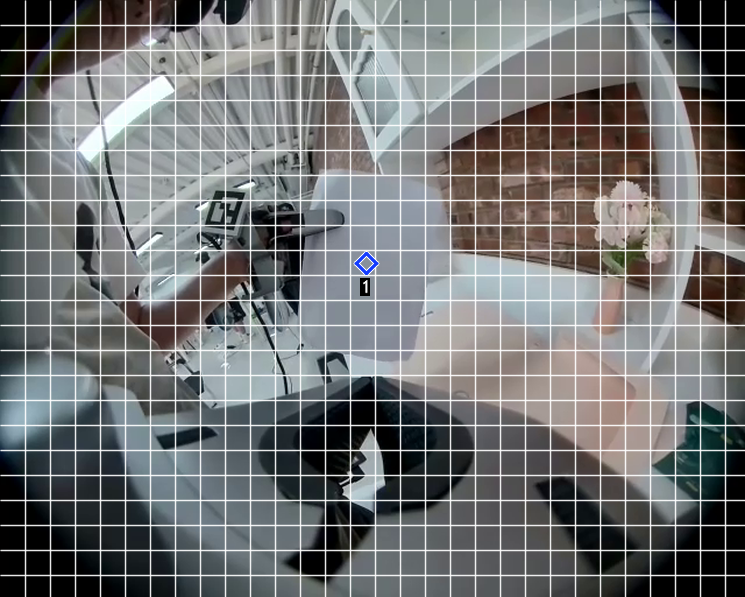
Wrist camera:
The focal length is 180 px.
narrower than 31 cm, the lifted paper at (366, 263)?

Yes.

